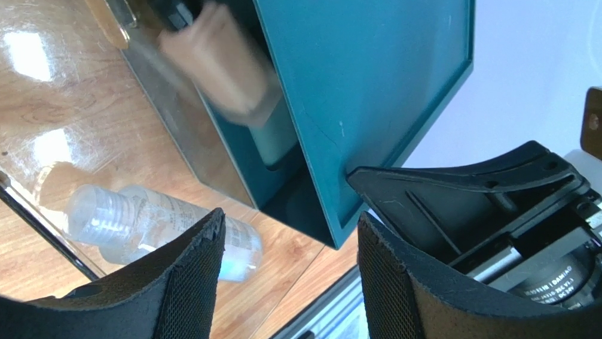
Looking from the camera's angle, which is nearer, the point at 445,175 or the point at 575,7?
the point at 445,175

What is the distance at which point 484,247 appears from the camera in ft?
0.740

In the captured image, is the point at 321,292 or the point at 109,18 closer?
the point at 109,18

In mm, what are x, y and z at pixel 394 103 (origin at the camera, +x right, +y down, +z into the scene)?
(65, -46, 273)

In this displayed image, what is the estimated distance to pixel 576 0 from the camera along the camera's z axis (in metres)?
0.437

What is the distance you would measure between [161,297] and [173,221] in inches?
5.24

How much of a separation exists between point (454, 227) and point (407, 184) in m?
0.039

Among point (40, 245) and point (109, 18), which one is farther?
point (40, 245)

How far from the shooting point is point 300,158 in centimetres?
32.1

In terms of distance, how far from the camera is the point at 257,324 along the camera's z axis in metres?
0.497

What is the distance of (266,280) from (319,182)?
29.9 centimetres

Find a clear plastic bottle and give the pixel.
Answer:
[165, 227]

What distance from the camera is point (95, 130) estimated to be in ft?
0.900

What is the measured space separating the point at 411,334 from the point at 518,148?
20.7 centimetres

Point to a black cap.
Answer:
[174, 10]

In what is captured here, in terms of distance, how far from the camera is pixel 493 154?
554 mm

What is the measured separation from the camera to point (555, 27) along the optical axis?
457 mm

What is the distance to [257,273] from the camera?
0.468 metres

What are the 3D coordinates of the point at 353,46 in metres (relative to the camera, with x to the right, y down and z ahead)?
(0.029, -0.068, 0.216)
